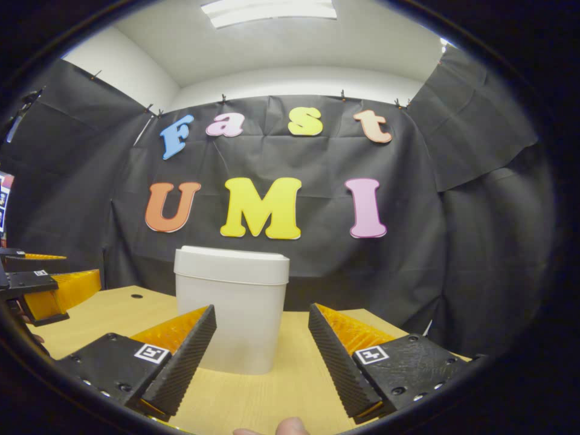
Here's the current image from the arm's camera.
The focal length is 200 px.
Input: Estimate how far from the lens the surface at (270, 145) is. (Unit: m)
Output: 0.527 m
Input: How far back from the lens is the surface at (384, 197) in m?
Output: 0.498 m
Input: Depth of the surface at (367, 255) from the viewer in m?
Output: 0.529 m
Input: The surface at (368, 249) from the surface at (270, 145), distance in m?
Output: 0.443 m
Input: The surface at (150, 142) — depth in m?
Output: 0.479 m
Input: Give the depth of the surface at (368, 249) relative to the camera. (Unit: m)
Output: 0.526 m
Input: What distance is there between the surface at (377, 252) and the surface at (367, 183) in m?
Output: 0.226 m
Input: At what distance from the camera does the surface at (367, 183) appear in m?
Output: 0.502 m
